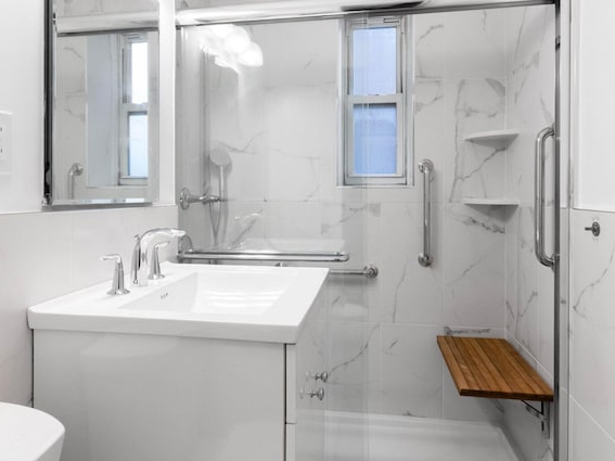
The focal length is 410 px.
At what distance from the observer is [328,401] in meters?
1.32

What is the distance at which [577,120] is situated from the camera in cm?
133

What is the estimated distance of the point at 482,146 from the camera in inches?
79.0

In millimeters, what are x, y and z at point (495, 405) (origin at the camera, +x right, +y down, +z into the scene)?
(931, 867, 2035)

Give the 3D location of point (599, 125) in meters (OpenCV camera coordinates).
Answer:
(0.85, -0.31, 1.19)

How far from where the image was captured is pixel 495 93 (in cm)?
199

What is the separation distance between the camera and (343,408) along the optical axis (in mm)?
1597

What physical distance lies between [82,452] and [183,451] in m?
0.21

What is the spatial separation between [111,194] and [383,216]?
1.32 m

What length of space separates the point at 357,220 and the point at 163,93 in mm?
859

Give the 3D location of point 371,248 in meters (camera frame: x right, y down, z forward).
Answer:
(0.33, 0.09, 2.08)

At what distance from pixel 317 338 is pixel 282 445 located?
37cm

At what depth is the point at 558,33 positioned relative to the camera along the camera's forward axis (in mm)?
1414

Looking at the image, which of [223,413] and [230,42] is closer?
[223,413]

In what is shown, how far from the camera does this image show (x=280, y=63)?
4.82ft

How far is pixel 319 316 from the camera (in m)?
1.12

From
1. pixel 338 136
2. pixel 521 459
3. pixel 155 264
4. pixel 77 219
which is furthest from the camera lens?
pixel 521 459

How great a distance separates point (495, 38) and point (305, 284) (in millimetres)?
1676

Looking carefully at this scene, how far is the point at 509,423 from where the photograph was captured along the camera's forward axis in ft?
6.37

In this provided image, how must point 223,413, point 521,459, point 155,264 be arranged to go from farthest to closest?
point 521,459 > point 155,264 > point 223,413

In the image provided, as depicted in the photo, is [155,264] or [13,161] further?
[155,264]

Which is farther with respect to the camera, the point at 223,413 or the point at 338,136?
the point at 338,136

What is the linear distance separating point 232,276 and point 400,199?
108cm
